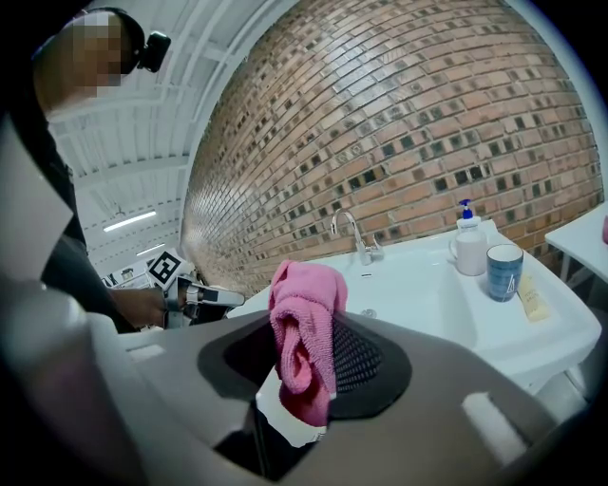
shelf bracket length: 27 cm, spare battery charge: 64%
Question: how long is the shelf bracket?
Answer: 27 cm

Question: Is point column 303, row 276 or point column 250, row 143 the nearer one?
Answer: point column 303, row 276

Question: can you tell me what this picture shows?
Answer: it's a wide-angle view from a gripper holding a cloth in front of a white sink by a brick wall, with a person off to the left.

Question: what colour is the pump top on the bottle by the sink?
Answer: the pump top is blue.

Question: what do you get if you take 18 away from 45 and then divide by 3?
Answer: you get 9, since 45 minus 18 is 27 and a third of that is 9.

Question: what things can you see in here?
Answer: there's a cloth held in a gripper, a sink with a faucet, a pump bottle, a mug, a cup, a tube, a brick wall and part of a person.

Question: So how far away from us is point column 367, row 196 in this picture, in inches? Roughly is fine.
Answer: 21 inches

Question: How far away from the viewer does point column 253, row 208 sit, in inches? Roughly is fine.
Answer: 40 inches

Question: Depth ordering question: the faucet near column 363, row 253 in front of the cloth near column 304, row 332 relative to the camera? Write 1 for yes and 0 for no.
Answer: 0

